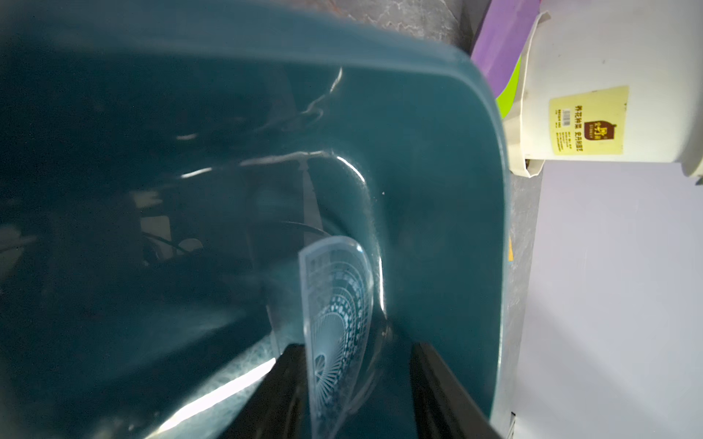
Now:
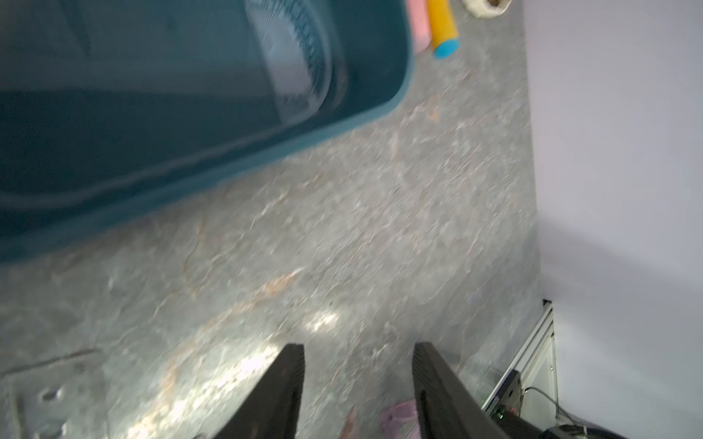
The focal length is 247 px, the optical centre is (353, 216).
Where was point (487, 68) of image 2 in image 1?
[511, 222]
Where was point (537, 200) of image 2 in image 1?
[523, 326]
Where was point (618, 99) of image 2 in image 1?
[621, 268]
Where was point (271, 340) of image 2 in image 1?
out of view
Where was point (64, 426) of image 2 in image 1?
out of view
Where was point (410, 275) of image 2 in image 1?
out of view
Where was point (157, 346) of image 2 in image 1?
out of view
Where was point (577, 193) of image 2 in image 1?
[563, 336]
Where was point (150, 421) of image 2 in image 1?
out of view
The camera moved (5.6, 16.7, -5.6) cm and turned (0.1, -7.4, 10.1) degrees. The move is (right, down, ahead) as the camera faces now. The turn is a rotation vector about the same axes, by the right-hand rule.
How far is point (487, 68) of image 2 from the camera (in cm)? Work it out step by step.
Match in image 1: (511, 222)
Lens distortion: small, but non-square pixels can throw off triangulation
Depth by eye ~ 35.4 cm
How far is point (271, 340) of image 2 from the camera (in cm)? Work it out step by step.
Match in image 1: out of view, so can't triangulate
Depth by eye ~ 17.6 cm
